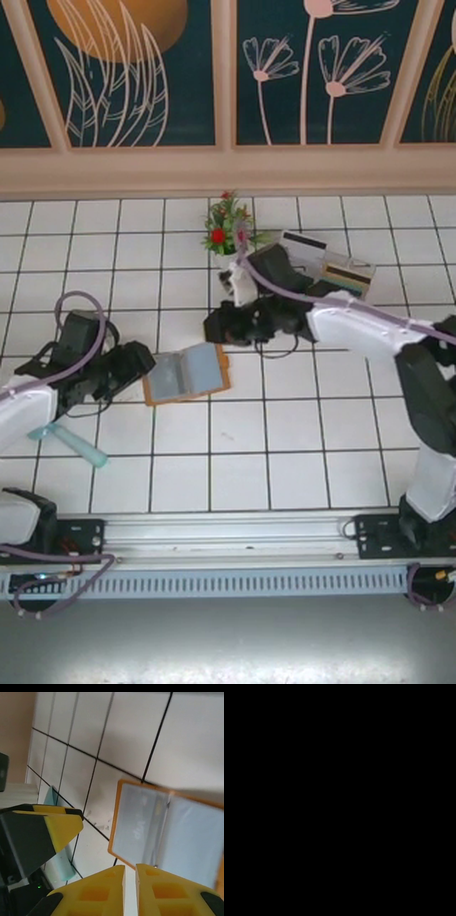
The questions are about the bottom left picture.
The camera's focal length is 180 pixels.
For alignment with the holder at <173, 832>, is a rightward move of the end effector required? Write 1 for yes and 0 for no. 1
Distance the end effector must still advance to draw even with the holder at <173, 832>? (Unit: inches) 3.2 inches.
